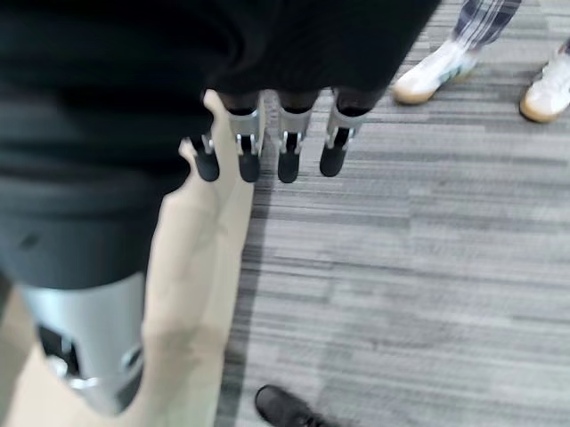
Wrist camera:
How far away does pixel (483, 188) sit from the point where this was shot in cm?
About 68.7 cm
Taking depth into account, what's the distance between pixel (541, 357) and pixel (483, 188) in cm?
About 37.9 cm
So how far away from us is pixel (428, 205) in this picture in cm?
About 69.3 cm
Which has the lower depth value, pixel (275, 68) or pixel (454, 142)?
Pixel (275, 68)
